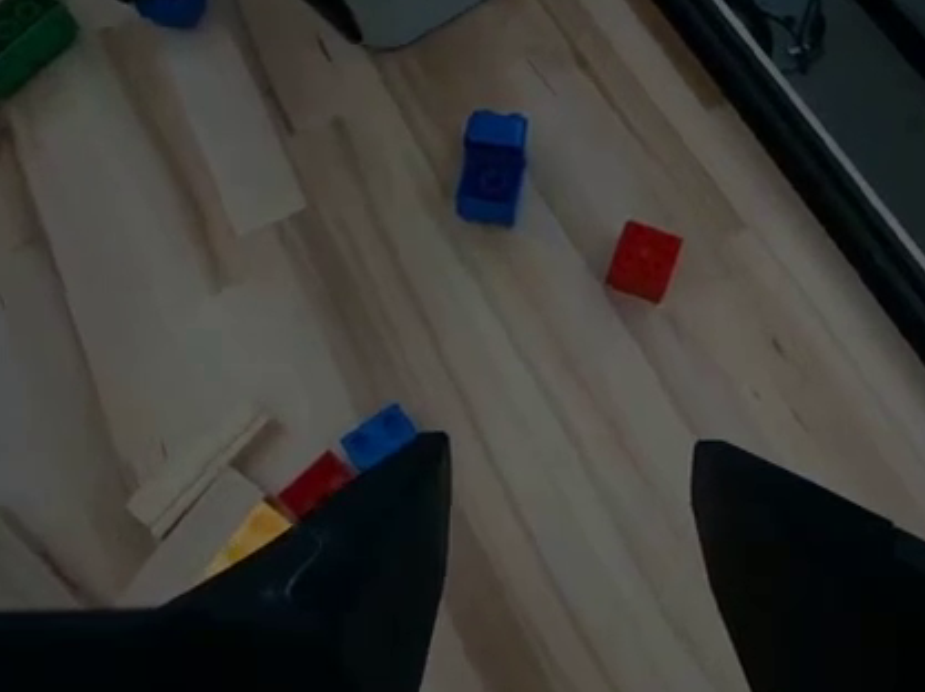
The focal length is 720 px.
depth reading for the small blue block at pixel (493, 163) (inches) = 15.2
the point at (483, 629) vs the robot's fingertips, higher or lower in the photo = lower
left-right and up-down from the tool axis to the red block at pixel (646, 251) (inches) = 2.3 right and 1.2 down
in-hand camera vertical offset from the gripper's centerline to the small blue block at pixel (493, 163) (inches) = 0.4 up
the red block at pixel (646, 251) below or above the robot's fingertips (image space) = above
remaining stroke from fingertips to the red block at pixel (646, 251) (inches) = 10.6
